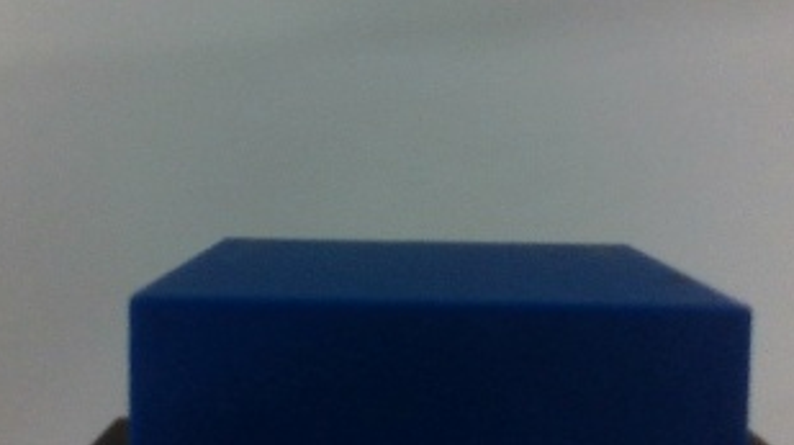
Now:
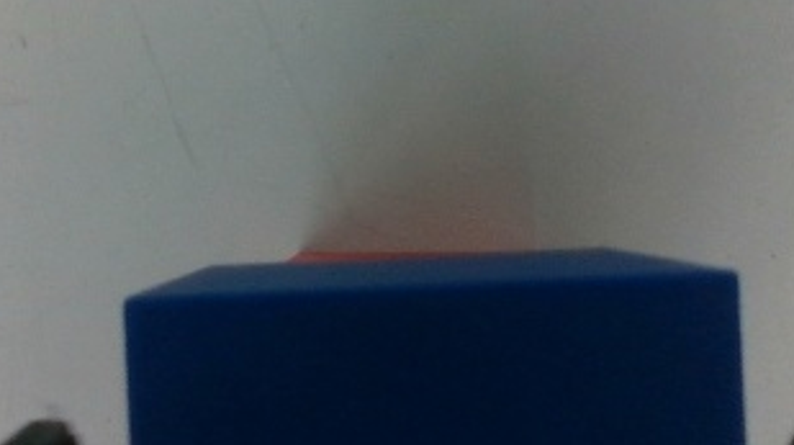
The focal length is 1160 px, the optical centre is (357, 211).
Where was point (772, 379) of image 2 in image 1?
out of view
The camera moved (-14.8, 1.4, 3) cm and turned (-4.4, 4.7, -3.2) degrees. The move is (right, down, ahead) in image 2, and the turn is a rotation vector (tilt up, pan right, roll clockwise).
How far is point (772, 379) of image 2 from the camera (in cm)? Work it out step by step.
Same point in image 1: out of view, so can't triangulate
Estimated depth ~ 24.1 cm
